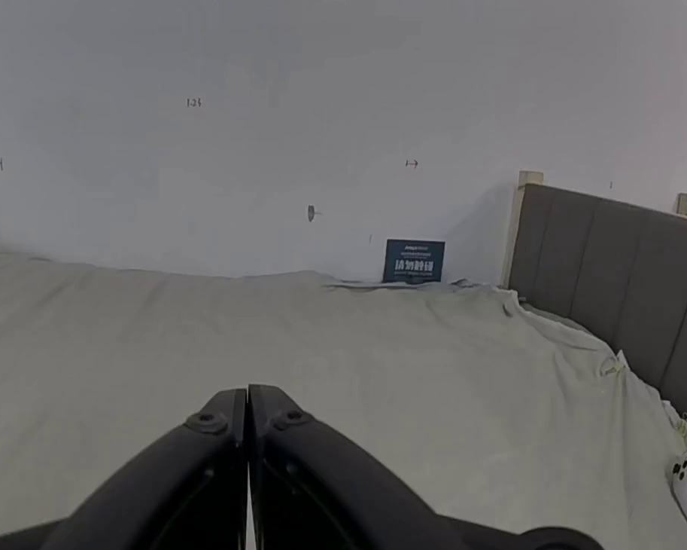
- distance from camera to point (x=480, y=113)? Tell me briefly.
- The depth is 1151 millimeters.
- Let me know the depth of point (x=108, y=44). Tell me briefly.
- Approximately 933 millimeters.
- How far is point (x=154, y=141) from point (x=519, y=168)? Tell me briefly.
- Estimated: 1068 millimeters.
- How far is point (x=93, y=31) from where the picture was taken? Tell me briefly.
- It's 912 millimeters away.
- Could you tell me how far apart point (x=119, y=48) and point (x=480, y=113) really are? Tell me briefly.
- Somewhere around 1049 millimeters.
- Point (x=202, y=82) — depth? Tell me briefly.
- 1011 millimeters or so.
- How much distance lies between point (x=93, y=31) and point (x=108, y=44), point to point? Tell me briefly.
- Somewhere around 68 millimeters.
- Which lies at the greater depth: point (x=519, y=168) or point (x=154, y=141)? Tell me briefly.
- Point (x=519, y=168) sits farther back.
